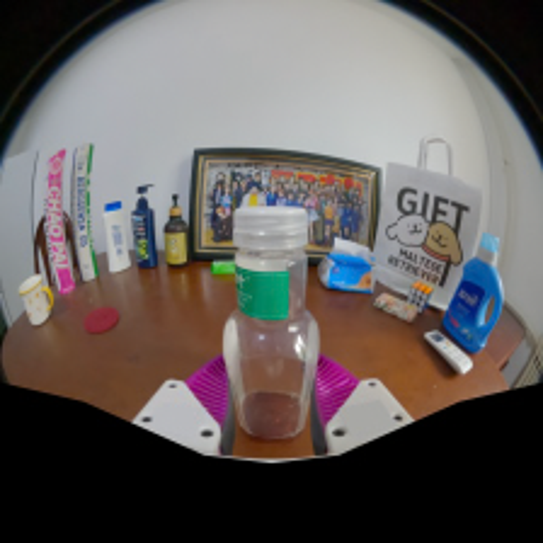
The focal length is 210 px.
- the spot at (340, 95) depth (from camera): 53.8 cm.
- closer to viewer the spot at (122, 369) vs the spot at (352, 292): The spot at (122, 369).
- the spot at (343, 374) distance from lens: 10.4 cm.
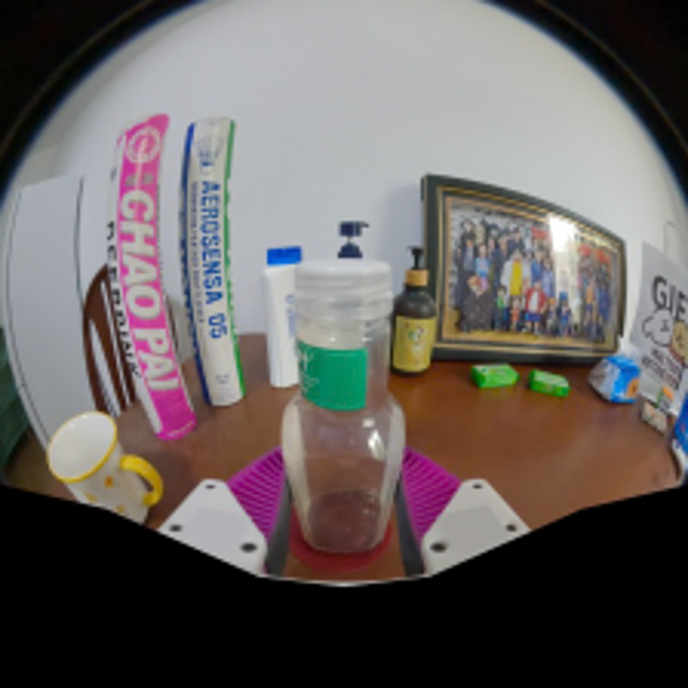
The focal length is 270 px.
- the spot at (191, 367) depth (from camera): 44.7 cm.
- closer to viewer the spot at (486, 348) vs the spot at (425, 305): The spot at (425, 305).
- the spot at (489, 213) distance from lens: 41.1 cm.
